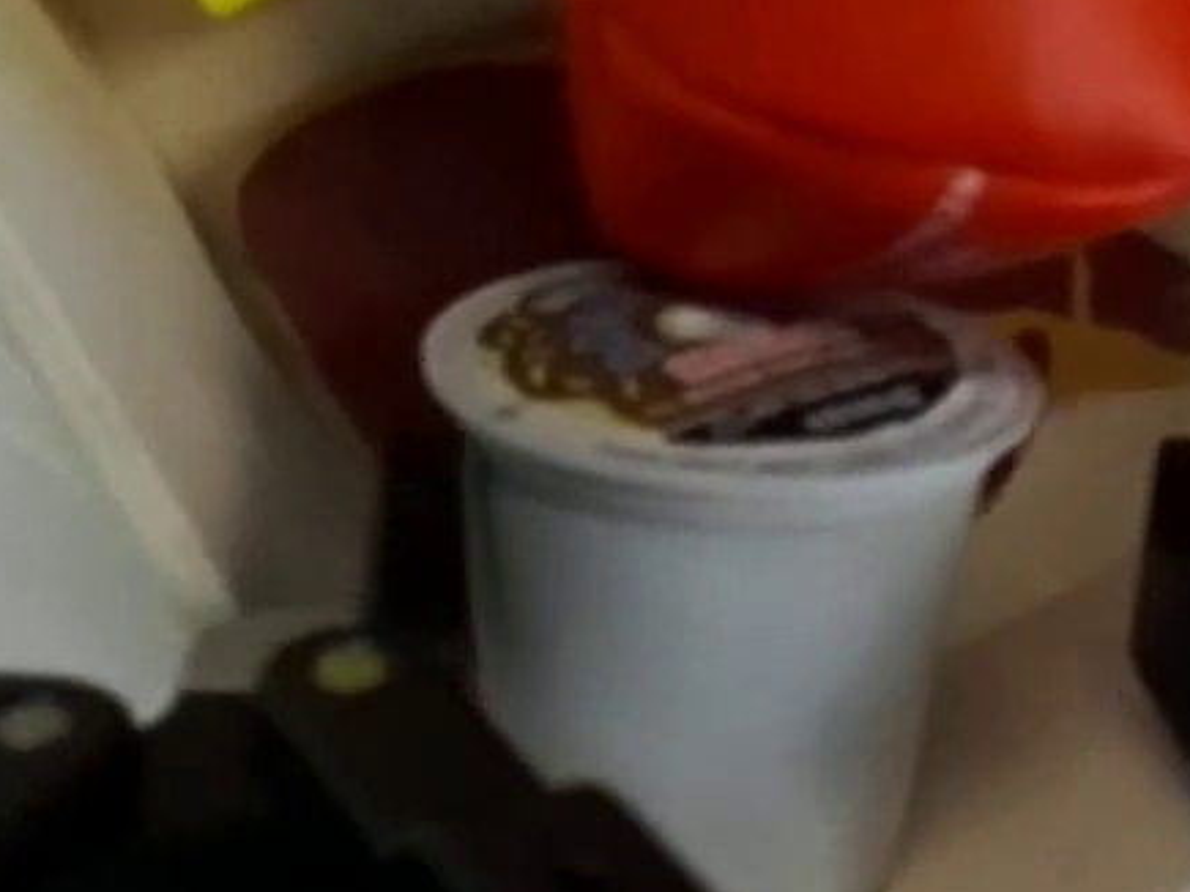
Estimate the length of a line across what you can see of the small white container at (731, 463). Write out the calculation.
Physical span ~ 3.7 cm
Opposite edges: (469, 498), (934, 651)
Apparent span = sqrt((934 - 469)**2 + (651 - 498)**2) = 490 px
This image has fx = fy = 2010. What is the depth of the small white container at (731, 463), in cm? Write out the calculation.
Distance = focal length * physical span / apparent span = 2010 * 3.7 / 490 = 15.2 cm
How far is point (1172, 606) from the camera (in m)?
0.161
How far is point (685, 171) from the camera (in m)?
0.154
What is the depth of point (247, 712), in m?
0.126
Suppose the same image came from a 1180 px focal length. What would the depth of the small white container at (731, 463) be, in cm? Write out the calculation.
Distance = focal length * physical span / apparent span = 1180 * 3.7 / 490 = 8.9 cm
